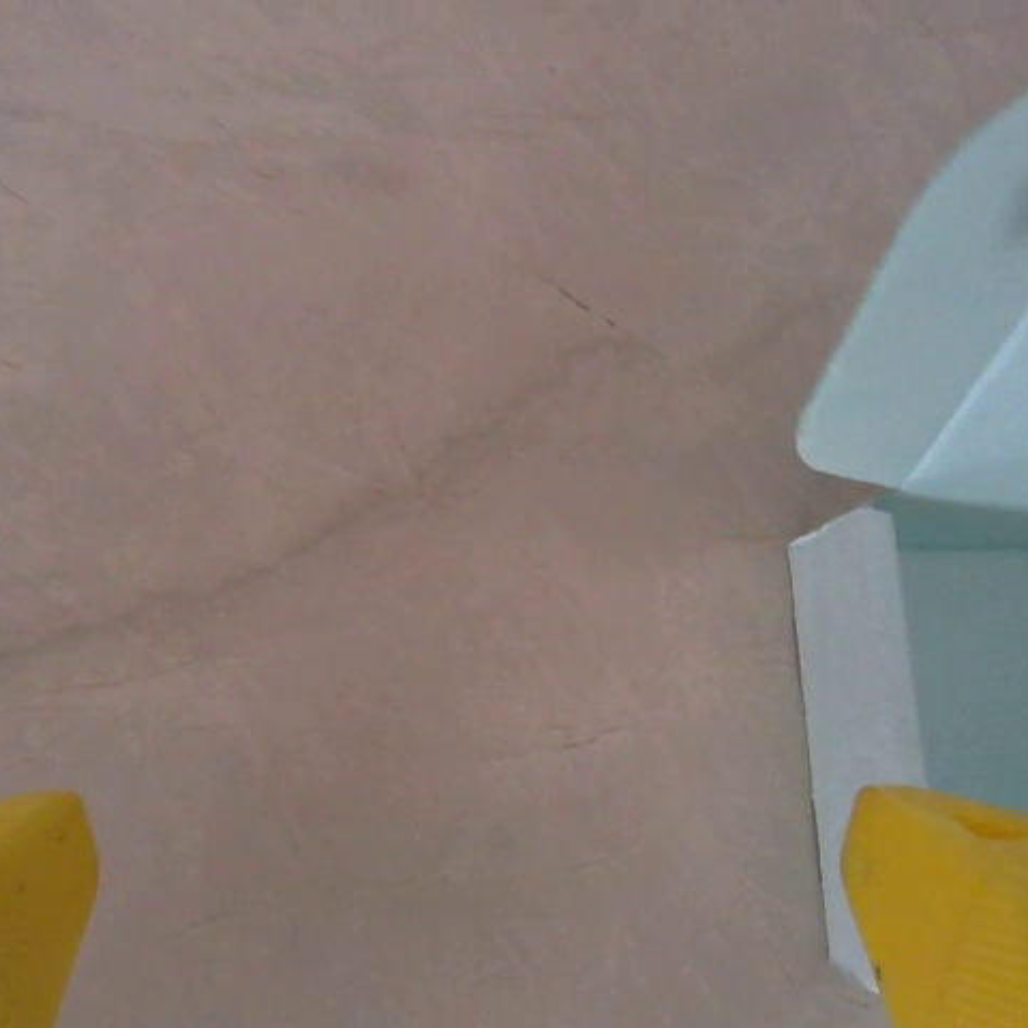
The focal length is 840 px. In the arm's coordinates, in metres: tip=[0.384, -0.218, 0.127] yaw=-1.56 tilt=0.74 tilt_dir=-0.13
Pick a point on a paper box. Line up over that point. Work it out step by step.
Paper box: at (979, 609)
Where the gripper would land: (406, 794)
Gap right in the picture: about 0.148 m
Gap up in the picture: about 0.044 m
Picture right, in the arm's axes = (cos(yaw), sin(yaw)) = (cos(-1.56), sin(-1.56)) = (0.011, -1.000)
Picture up, in the arm's axes = (-sin(yaw), cos(yaw)) = (1.000, 0.011)
Move = gap right * picture right + gap up * picture up = 0.148 * (0.011, -1.000) + 0.044 * (1.000, 0.011) = (0.046, -0.148) m
Goal = tip + move = (0.384, -0.218) + (0.046, -0.148) = (0.430, -0.366) m
Distance to move = sqrt(0.046^2 + (-0.148)^2) = 0.155 m
Already lined up (within 0.02 m)? 0.155 >= 0.02, so no
